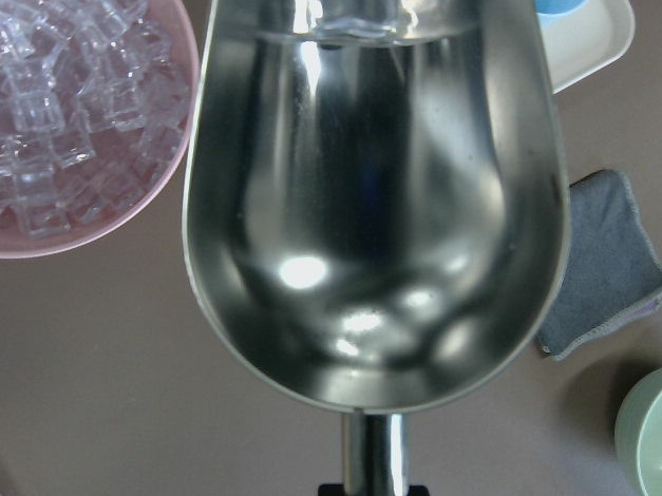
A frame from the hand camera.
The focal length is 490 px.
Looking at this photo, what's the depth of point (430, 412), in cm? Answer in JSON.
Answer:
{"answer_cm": 39.3}
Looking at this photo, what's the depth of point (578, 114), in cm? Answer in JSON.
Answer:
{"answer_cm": 40.8}
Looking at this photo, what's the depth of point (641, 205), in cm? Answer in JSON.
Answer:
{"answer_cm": 41.7}
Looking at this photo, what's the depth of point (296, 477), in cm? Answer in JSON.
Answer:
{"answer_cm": 37.9}
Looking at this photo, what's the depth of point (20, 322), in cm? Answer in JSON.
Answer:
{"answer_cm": 35.2}
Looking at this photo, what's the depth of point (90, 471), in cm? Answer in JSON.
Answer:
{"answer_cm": 35.9}
